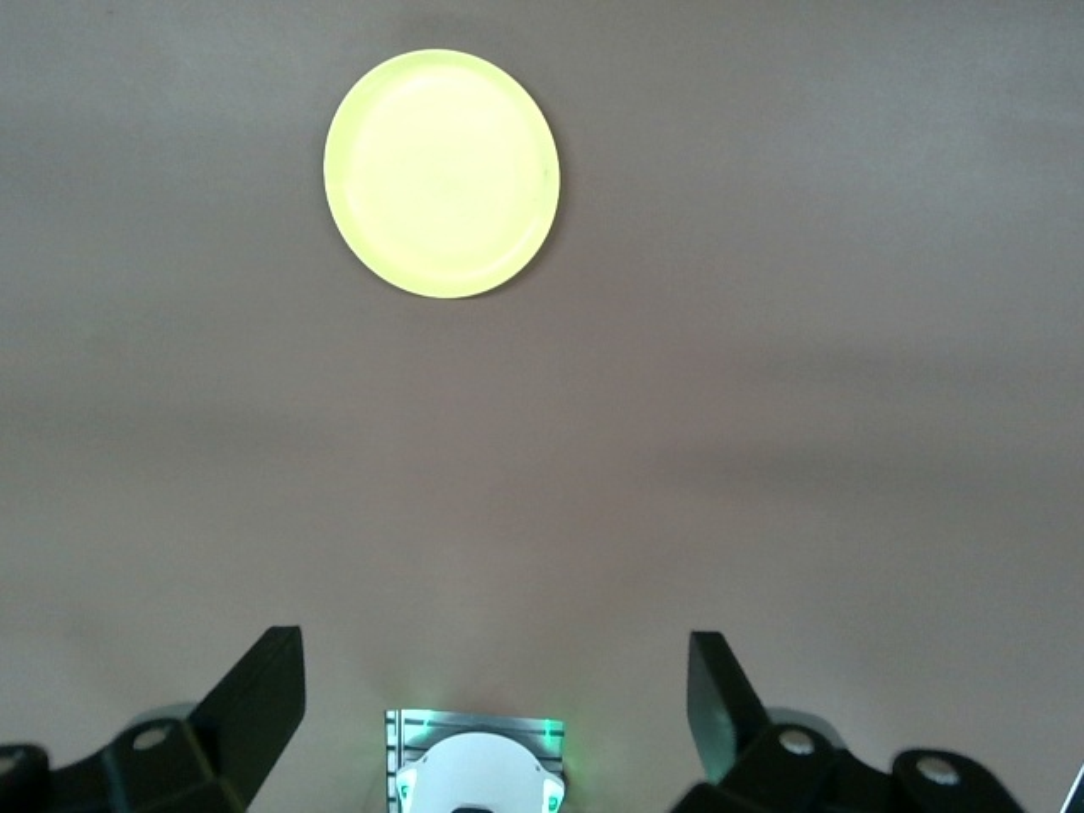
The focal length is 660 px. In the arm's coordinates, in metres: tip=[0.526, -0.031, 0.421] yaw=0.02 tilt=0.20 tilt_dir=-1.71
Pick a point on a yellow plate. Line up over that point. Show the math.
Yellow plate: pixel (442, 176)
Going straight down, the gripper lands at: (542, 329)
Offset right in the picture: about -0.078 m
Offset up in the picture: about 0.126 m
Picture right, in the arm's axes = (cos(yaw), sin(yaw)) = (cos(0.02), sin(0.02)) = (1.000, 0.020)
Picture up, in the arm's axes = (-sin(yaw), cos(yaw)) = (-0.020, 1.000)
Move = offset right * picture right + offset up * picture up = -0.078 * (1.000, 0.020) + 0.126 * (-0.020, 1.000) = (-0.081, 0.124) m
Goal = tip + move = (0.526, -0.031) + (-0.081, 0.124) = (0.445, 0.093) m
Distance to move = sqrt((-0.081)^2 + 0.124^2) = 0.148 m
Lined up to begin with (within 0.02 m)? 0.148 >= 0.02, so no
